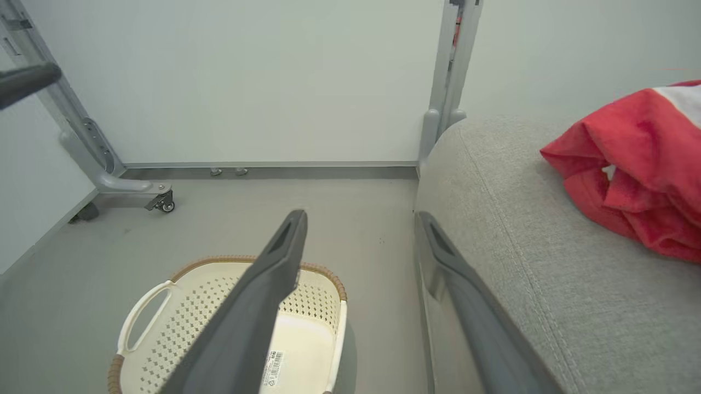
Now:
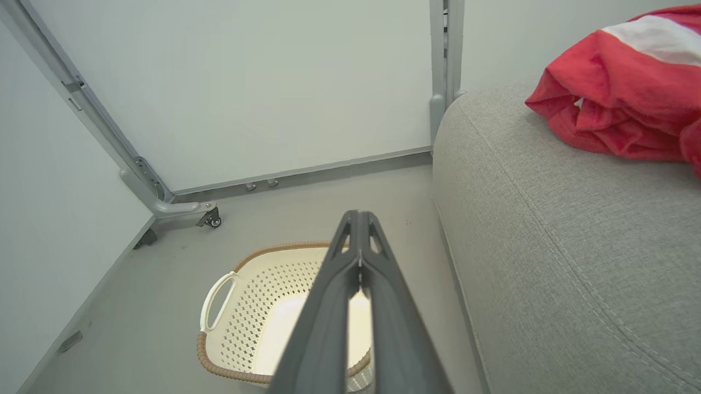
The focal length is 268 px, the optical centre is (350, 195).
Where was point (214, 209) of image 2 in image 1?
[168, 192]
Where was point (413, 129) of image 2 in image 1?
[402, 141]
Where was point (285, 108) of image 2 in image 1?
[265, 93]
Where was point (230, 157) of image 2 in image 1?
[195, 137]
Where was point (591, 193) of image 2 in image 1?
[612, 291]
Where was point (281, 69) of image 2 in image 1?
[266, 48]
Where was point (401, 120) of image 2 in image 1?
[390, 129]
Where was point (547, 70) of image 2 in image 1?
[583, 125]
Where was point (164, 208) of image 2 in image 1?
[109, 182]
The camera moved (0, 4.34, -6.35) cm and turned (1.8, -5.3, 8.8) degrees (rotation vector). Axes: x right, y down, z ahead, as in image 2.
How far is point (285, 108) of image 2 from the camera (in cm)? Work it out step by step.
Match in image 1: (265, 93)
Lens distortion: small
Corrected for the turn = (265, 93) rotated by (-1.8, 5.3, -8.8) degrees = (279, 117)
Disparity in y = 117 − 108 = 9 px, too small to triangulate
Estimated depth ≈ 74.5 cm
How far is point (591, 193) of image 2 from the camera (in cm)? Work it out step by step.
Match in image 1: (612, 291)
Lens distortion: too large to triangulate
Estimated depth ≈ 22.1 cm
